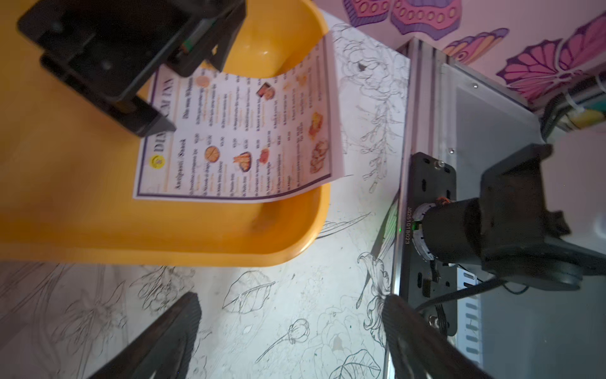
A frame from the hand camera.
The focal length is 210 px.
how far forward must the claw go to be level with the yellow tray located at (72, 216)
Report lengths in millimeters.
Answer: approx. 81 mm
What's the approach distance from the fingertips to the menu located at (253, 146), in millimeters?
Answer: approx. 163 mm
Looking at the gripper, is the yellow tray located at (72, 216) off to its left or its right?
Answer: left
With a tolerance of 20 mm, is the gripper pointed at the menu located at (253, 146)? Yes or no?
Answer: no
